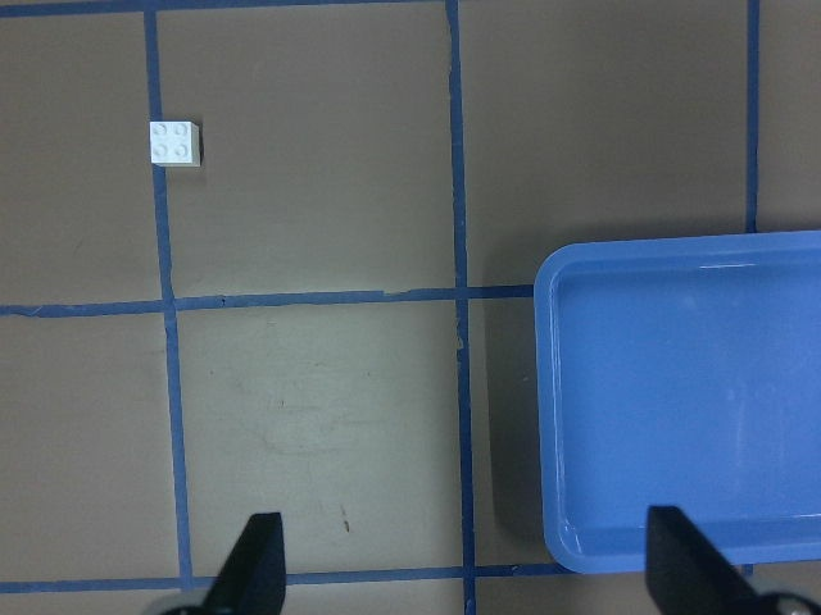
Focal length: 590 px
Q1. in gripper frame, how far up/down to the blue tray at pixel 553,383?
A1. down by 36 mm

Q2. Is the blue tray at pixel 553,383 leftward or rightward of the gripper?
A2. right

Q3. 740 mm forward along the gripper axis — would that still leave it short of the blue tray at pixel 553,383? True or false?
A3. false

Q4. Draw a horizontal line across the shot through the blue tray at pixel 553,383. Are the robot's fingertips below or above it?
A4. below

